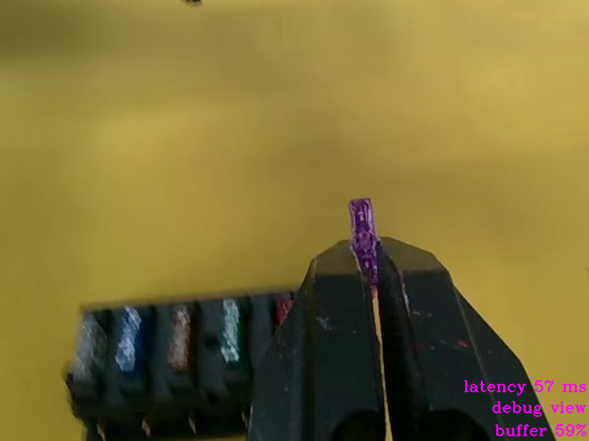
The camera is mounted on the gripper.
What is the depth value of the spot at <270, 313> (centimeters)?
16.8 centimetres
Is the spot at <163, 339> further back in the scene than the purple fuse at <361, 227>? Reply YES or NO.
YES
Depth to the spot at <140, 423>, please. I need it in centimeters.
16.7 centimetres
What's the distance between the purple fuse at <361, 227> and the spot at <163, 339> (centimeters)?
9.5 centimetres
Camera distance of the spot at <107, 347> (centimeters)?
16.7 centimetres
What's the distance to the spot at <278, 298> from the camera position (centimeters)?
17.3 centimetres
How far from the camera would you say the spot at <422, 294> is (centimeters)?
7.1 centimetres
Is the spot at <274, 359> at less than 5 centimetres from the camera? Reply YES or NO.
NO
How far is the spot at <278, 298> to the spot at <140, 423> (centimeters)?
5.9 centimetres
